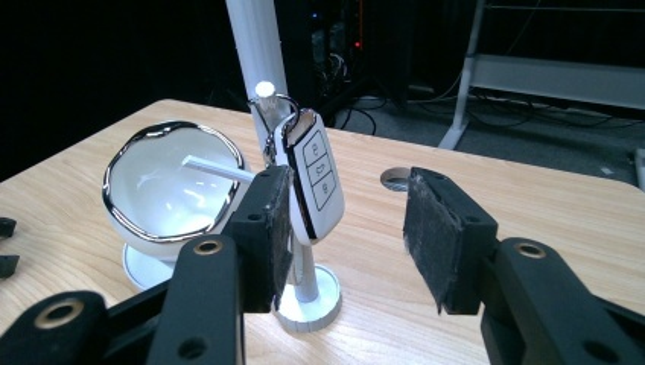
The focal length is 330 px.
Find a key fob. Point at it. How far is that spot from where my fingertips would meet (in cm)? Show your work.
Where the fingertips would meet: at (348, 201), depth ≈ 11.2 cm
Key fob: at (303, 149), depth ≈ 16.6 cm
Ahead = object depth - fingertip depth = 16.6 - 11.2 = 5.4 cm
Right of the fingertips ≈ -1.8 cm
Down from the fingertips ≈ -2.3 cm
Distance = √(ahead² + right² + down²) = √(5.4² + (-1.8)² + (-2.3)²) = 6.1 cm
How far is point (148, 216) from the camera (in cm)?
32.9
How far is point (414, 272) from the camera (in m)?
0.30
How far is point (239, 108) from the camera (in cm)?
159.2
